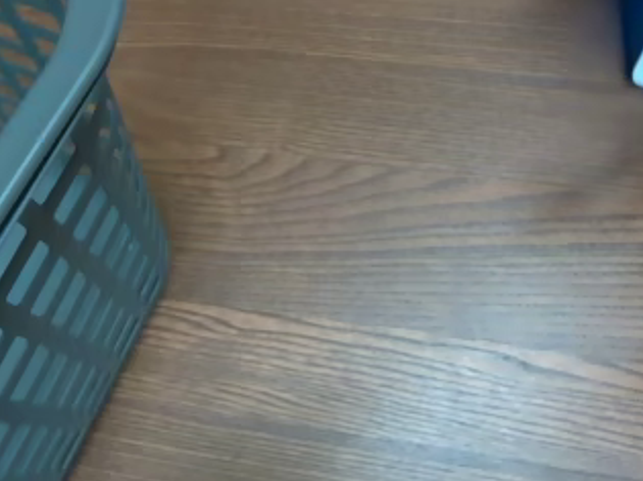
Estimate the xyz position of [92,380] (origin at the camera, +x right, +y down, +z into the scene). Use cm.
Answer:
(-12.9, 7.9, 36.9)

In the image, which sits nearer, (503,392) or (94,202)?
(94,202)

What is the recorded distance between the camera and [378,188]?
0.490 metres

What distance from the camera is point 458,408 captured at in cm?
43.6

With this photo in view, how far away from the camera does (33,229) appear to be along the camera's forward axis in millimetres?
242

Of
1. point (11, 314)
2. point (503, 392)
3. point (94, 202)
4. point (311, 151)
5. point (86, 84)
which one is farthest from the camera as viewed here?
point (311, 151)

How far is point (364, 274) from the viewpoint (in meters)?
0.469

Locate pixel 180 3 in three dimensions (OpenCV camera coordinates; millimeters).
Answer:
(-118, -198, 553)

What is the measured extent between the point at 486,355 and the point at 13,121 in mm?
341

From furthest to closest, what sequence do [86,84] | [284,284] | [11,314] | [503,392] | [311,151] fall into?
[311,151] → [284,284] → [503,392] → [11,314] → [86,84]

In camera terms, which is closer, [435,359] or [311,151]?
[435,359]

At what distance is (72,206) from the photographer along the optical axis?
0.267 metres

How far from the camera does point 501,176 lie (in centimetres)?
48.9

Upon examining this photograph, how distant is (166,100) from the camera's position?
52.3 cm

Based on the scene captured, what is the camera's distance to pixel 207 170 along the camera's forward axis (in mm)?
501

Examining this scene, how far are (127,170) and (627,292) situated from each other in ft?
1.120

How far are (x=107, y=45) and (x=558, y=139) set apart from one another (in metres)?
0.378

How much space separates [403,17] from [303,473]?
35.8cm

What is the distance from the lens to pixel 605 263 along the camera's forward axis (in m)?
0.464

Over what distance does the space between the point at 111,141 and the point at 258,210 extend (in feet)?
0.699

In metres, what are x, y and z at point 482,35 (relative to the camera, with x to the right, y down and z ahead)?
(0.127, -0.162, 0.529)

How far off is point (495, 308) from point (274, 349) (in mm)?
154

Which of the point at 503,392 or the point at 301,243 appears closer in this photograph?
the point at 503,392
